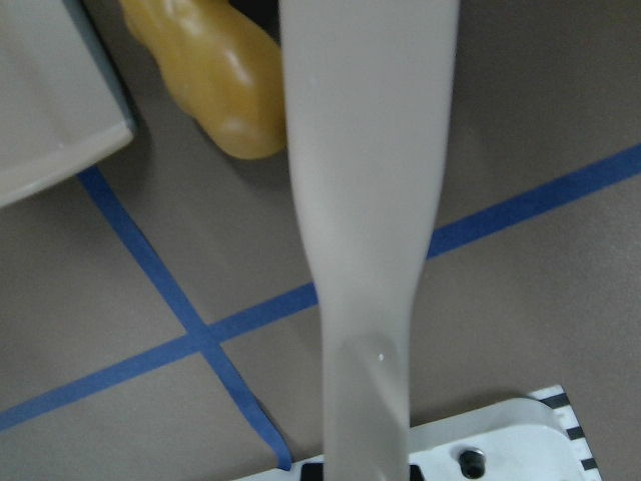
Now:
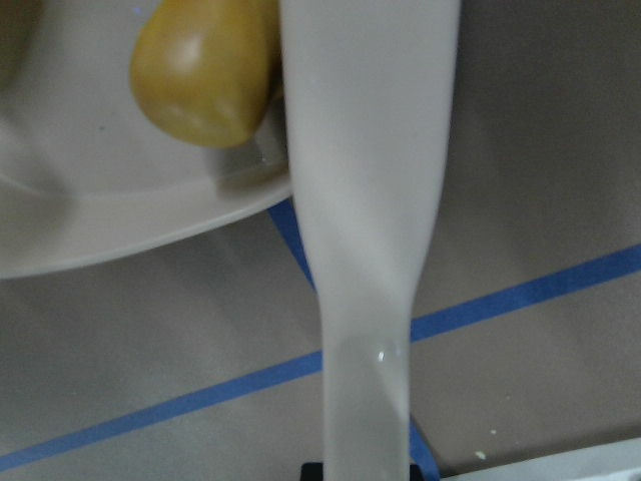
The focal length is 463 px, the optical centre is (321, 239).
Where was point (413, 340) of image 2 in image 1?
[249, 328]
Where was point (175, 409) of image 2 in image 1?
[39, 406]
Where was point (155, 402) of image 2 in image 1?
[19, 400]
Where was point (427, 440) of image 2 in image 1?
[277, 424]
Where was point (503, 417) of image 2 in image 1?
hidden
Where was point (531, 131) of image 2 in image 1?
hidden
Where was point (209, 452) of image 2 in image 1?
[78, 447]
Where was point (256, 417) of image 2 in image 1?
[117, 410]
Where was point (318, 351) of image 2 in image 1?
[165, 342]
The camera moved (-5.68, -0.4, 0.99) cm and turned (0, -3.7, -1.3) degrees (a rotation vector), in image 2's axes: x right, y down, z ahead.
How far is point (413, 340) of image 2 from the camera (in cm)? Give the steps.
In image 1: (249, 328)
Lens distortion: small
Without the rotation = (249, 328) rotated by (0, 3.7, 1.3) degrees = (277, 326)
Shift in x = 277 - 413 = -136 px
Pixels from centre = 277 - 321 = -44 px
Depth = (focal length * move right - pixels from centre * move ahead) / shift = (463 * (-5.68) - (-44) * 0.99) / (-136) = (-2629.84 - (-43.56)) / (-136) = -2586.28 / (-136) = 19.0 cm
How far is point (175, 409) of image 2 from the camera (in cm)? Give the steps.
In image 1: (39, 406)
Lens distortion: small
Without the rotation = (39, 406) rotated by (0, 3.7, 1.3) degrees = (75, 394)
Shift in x = 75 - 175 = -100 px
Pixels from centre = 75 - 321 = -246 px
Depth = (focal length * move right - pixels from centre * move ahead) / shift = (463 * (-5.68) - (-246) * 0.99) / (-100) = (-2629.84 - (-243.54)) / (-100) = -2386.3 / (-100) = 23.9 cm
